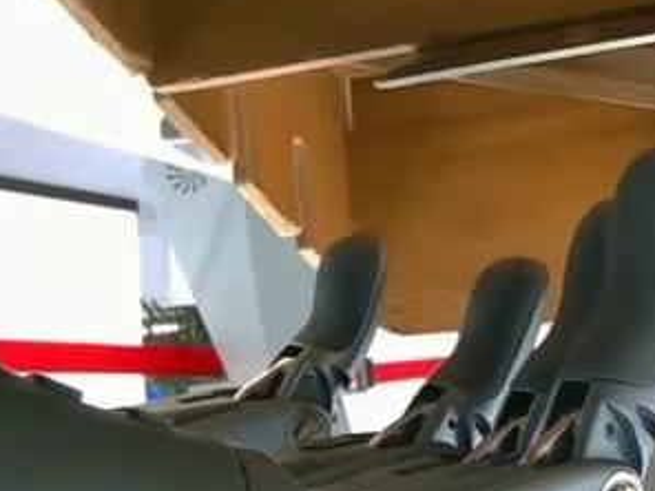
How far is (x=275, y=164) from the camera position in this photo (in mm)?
195

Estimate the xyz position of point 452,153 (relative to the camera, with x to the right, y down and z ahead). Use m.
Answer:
(0.029, -0.021, 0.220)

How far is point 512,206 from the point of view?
212mm

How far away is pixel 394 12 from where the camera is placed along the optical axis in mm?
152

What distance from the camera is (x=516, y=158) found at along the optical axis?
21.4cm

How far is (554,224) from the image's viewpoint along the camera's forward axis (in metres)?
0.207

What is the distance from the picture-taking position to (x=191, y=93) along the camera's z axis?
17.1 cm

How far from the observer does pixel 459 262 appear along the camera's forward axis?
21.4cm

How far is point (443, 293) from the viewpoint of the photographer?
0.214 metres

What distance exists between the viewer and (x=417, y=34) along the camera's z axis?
0.488 feet
